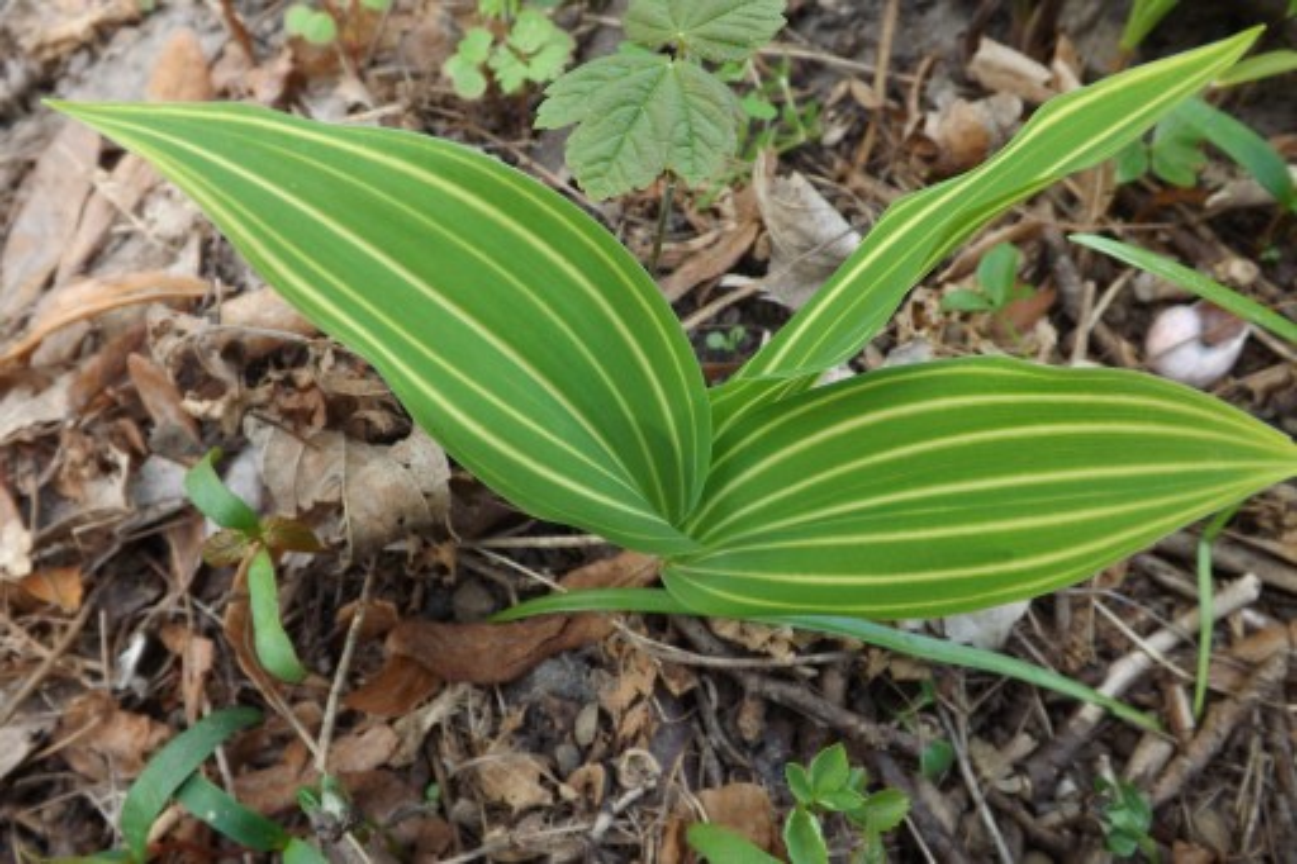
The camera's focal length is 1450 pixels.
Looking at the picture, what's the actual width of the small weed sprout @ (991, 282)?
1.3 cm
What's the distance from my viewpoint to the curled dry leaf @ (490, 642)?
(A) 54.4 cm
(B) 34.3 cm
B
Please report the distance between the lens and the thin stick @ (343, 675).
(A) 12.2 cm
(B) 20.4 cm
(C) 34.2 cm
C
